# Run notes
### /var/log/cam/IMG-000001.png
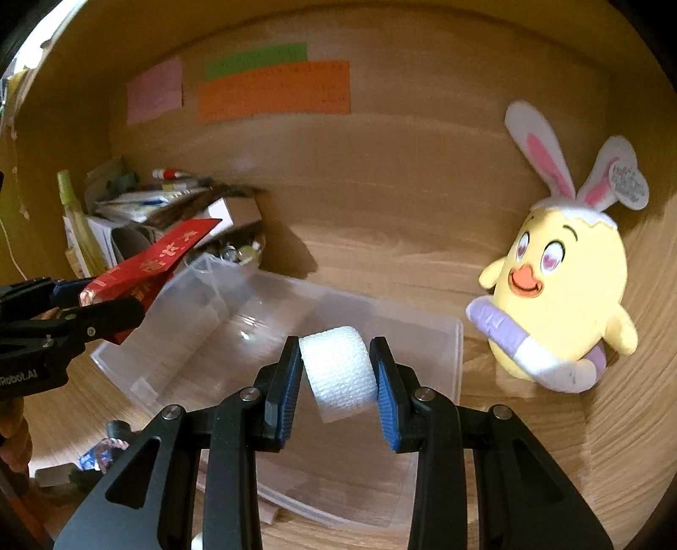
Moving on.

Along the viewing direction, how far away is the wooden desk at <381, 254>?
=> 32.6cm
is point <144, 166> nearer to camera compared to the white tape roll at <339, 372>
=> no
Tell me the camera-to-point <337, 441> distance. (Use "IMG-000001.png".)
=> 17.8cm
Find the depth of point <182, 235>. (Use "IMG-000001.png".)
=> 17.8cm
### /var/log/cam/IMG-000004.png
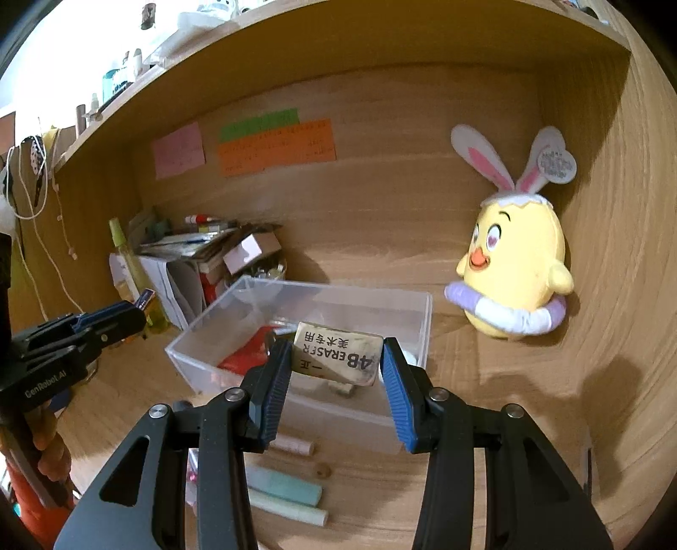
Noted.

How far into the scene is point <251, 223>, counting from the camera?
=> 44.0cm
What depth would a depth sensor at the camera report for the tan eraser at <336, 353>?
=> 11.2cm
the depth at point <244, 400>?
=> 7.2cm
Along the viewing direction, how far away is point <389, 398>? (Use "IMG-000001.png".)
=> 7.8cm
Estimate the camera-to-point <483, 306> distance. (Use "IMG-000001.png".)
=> 21.2cm
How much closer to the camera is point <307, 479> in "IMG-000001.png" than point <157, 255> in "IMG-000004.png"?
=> 19.5cm
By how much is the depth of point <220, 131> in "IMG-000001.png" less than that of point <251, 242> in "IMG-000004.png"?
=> 10.0cm
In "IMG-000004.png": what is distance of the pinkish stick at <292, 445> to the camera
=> 20.2cm
